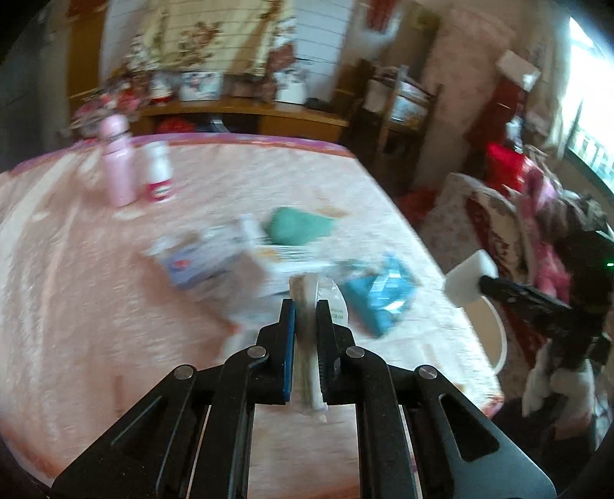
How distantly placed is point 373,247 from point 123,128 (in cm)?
48.9

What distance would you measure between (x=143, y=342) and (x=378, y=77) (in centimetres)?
172.9

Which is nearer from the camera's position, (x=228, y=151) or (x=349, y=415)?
(x=349, y=415)

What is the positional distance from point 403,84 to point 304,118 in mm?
677

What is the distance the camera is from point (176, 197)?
15.19 inches

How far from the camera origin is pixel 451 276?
0.179 meters

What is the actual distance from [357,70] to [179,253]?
71.16 inches

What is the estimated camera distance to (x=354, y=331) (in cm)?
27.8

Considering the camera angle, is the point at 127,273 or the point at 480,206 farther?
the point at 480,206

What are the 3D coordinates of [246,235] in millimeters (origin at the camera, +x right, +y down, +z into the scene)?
(-70, -18, 283)

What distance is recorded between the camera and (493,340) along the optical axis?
444 mm

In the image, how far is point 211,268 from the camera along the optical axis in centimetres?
25.6

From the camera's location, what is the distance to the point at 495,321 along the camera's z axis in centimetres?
46.2

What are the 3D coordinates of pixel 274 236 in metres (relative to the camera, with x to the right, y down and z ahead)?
(-0.038, -0.019, 0.310)

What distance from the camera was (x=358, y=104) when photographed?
1457 millimetres

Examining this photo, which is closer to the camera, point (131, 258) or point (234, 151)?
point (131, 258)

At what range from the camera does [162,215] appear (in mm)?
346

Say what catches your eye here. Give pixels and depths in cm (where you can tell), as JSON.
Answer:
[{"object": "blue-white box", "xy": [192, 265], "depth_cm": 25.1}, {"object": "flat green-and-white packet", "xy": [307, 338], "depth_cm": 10.8}, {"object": "pink quilted table", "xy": [77, 307]}]
